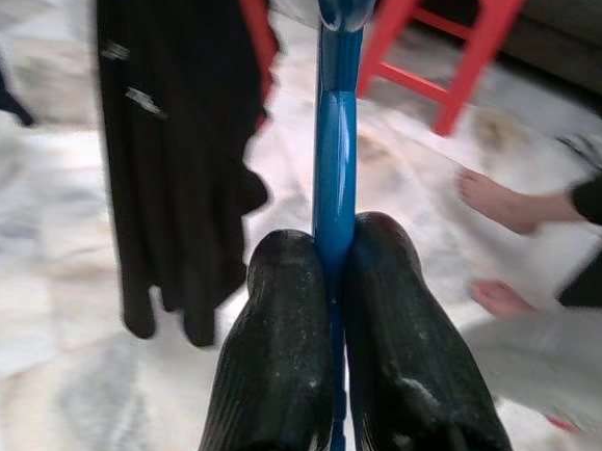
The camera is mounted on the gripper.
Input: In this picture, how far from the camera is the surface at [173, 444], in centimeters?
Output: around 77.8 cm
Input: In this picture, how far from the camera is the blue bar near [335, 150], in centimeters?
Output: around 9.0 cm
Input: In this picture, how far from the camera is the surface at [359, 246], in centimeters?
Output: around 8.7 cm
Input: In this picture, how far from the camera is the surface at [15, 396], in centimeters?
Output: around 78.2 cm
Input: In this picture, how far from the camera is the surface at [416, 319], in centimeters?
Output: around 6.4 cm
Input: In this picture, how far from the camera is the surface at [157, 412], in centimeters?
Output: around 79.9 cm
